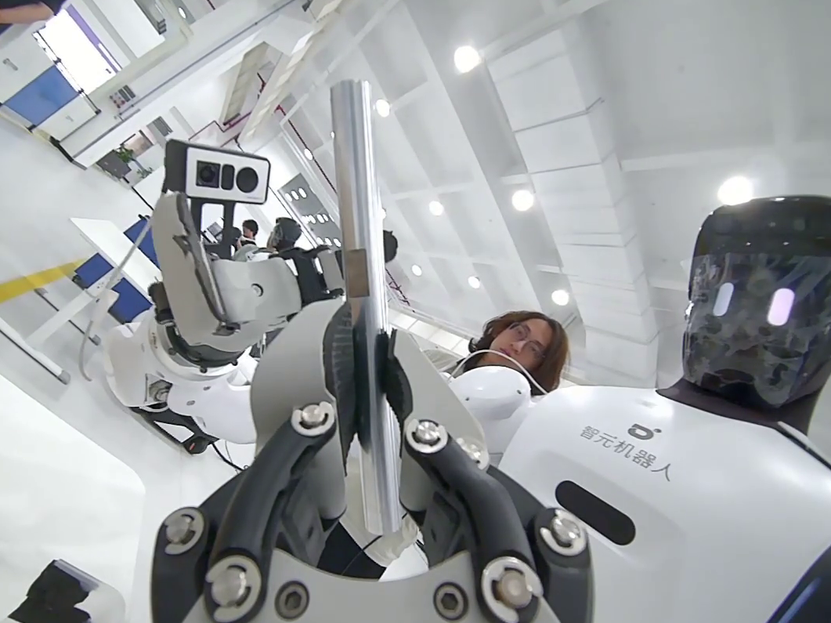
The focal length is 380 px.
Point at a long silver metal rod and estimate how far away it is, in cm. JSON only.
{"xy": [348, 97], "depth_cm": 11.0}
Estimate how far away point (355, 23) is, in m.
4.83
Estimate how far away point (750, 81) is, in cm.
237.1
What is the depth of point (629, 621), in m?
0.25
